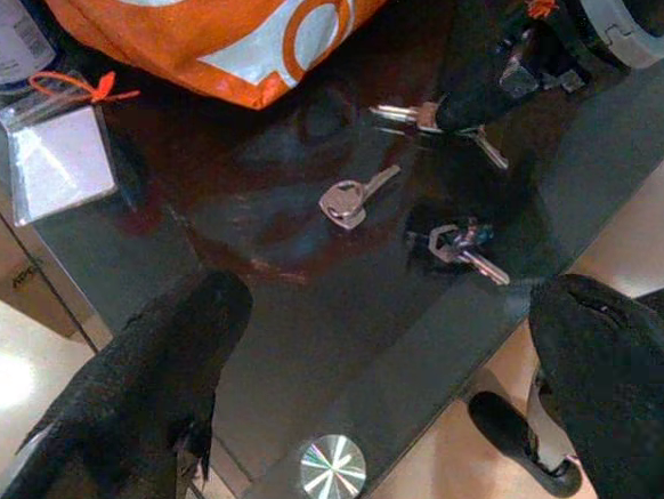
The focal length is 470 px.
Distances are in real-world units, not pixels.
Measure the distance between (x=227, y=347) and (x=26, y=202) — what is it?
24.7 centimetres

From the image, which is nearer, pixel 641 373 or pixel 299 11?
pixel 641 373

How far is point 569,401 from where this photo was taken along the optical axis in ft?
0.274

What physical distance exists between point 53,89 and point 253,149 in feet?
0.508

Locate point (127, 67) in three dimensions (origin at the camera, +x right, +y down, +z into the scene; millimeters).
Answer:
(-147, -130, 335)

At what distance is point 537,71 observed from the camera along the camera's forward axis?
0.203 meters

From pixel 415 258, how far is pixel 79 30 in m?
0.247

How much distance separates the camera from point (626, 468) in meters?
0.068

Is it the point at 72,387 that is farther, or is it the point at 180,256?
the point at 180,256

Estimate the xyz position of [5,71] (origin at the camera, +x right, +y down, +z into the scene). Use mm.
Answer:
(-222, -121, 320)

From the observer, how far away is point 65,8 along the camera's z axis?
0.894ft

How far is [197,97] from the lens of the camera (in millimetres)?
315

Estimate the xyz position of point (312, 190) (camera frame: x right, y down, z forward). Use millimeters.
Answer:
(-12, -34, 272)

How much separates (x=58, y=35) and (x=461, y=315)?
34.5cm

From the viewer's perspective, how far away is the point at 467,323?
0.759 ft

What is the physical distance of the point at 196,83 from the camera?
0.280 m

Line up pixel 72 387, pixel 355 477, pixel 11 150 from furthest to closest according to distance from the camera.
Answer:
pixel 11 150
pixel 355 477
pixel 72 387

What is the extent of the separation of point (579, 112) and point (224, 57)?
21.8 centimetres

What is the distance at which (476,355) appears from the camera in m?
0.225

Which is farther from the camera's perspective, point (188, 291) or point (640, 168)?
point (640, 168)

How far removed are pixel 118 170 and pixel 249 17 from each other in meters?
0.121

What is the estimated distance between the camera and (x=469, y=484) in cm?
71.3

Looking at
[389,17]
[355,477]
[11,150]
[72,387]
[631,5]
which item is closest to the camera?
[72,387]
